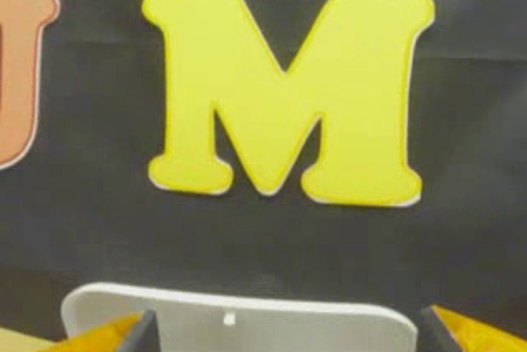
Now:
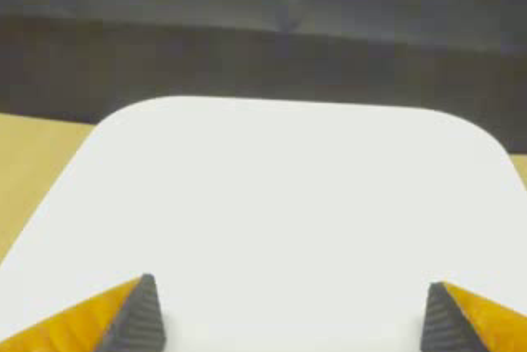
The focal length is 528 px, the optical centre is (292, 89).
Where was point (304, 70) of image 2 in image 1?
hidden
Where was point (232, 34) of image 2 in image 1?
hidden
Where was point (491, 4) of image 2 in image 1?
[448, 277]
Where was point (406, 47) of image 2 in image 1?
hidden
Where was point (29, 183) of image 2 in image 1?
out of view
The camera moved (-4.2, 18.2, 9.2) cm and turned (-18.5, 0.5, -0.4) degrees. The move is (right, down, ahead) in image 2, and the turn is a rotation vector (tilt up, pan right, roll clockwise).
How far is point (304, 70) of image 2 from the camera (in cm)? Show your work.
In image 1: hidden, so can't triangulate
Depth: about 67.2 cm
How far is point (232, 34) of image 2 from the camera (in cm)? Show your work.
In image 1: hidden, so can't triangulate
Depth: about 65.7 cm
